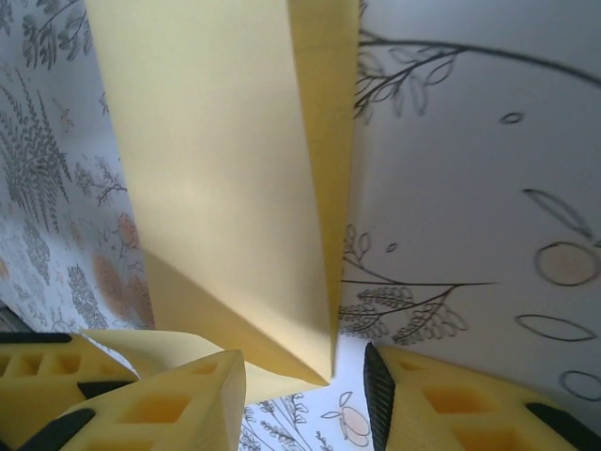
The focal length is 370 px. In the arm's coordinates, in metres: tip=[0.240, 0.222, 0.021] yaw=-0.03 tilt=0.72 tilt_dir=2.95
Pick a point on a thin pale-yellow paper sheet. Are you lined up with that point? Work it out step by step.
Thin pale-yellow paper sheet: at (223, 178)
Spot straight below the gripper: (331, 345)
Error right in the picture ≈ -0.035 m
Error up in the picture ≈ 0.043 m
Picture right, in the arm's axes = (cos(yaw), sin(yaw)) = (cos(-0.03), sin(-0.03)) = (1.000, -0.030)
Picture up, in the arm's axes = (-sin(yaw), cos(yaw)) = (0.030, 1.000)
Move = error right * picture right + error up * picture up = -0.035 * (1.000, -0.030) + 0.043 * (0.030, 1.000) = (-0.034, 0.044) m
New position = tip + move = (0.240, 0.222) + (-0.034, 0.044) = (0.206, 0.266) m
Distance to move = sqrt((-0.034)^2 + 0.044^2) = 0.056 m
Lined up (within 0.02 m)? 0.056 >= 0.02, so no
